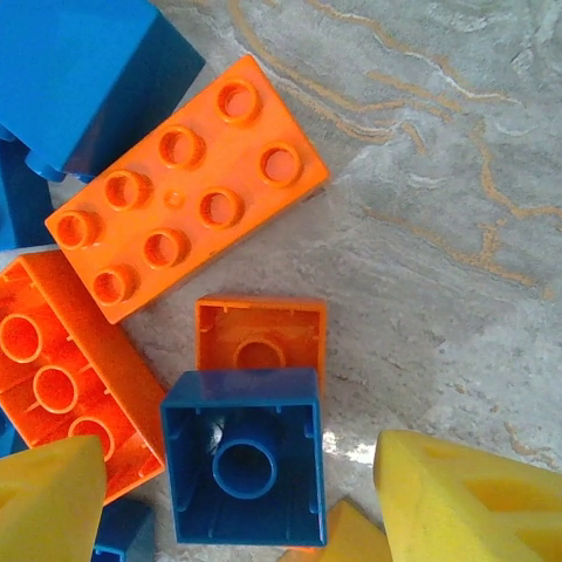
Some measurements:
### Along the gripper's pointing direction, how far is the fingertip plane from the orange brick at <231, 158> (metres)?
0.032 m

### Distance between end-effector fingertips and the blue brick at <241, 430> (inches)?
0.2 in

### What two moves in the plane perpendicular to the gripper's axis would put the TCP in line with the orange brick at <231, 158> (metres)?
left: 0.002 m; up: 0.054 m

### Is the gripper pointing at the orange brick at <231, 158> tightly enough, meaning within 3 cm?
no

